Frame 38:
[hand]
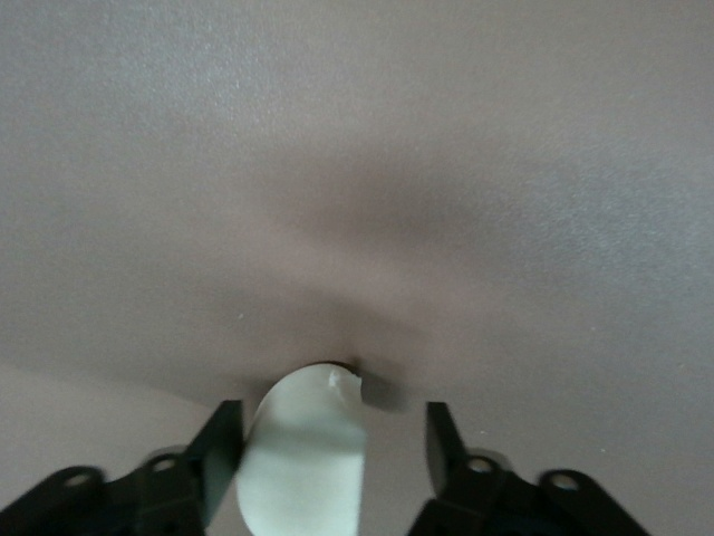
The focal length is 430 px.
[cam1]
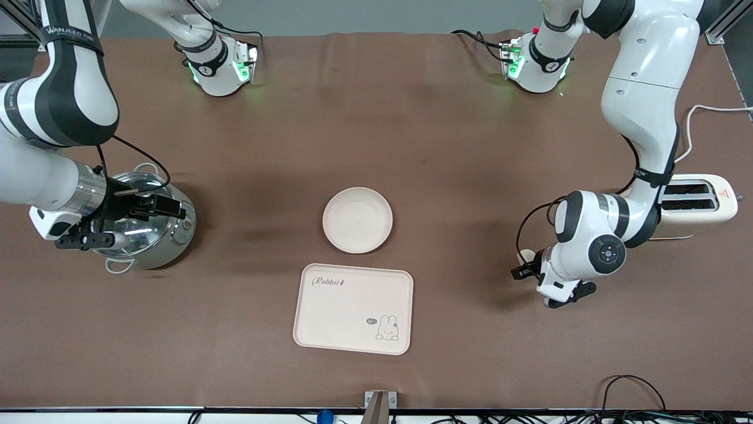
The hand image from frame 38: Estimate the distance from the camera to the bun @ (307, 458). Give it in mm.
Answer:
130 mm
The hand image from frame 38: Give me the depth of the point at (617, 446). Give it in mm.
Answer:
163 mm
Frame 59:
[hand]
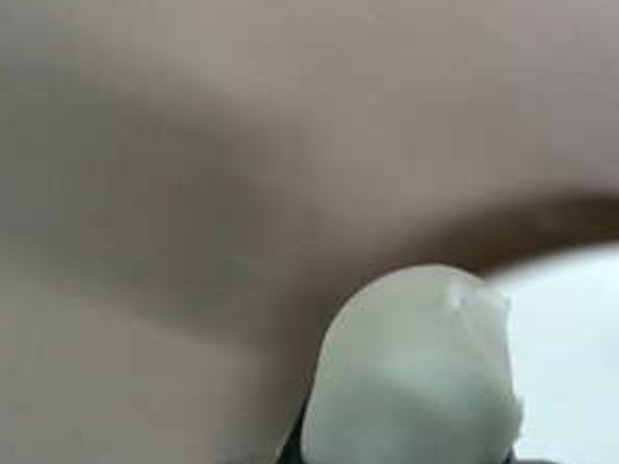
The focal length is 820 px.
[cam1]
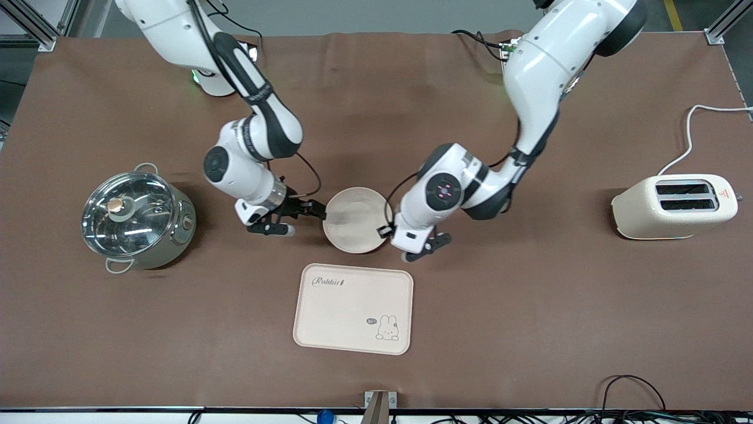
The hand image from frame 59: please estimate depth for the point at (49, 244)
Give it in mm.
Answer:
215 mm
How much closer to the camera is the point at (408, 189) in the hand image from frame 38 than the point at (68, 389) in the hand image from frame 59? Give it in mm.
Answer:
95 mm
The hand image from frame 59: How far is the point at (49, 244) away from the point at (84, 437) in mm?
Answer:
57 mm
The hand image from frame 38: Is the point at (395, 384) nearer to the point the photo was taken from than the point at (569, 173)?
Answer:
no
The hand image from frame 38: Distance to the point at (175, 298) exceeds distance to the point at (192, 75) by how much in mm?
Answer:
21 mm
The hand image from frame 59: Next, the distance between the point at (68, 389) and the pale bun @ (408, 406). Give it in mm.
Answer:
132 mm
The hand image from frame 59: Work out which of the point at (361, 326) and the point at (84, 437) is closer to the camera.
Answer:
the point at (361, 326)
